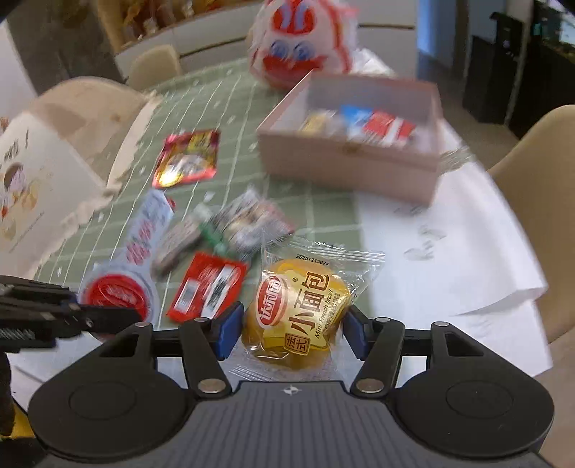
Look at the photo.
Along the camera's optical axis, how much farther is pixel column 410, row 43 than pixel column 359, row 216?
764 mm
distance camera pixel column 250, row 447
39 mm
what is the distance from camera to pixel column 428, row 45 minus the distance to pixel column 340, row 89
2057 mm
Quick one: depth of pixel column 404, row 50?
1081 mm
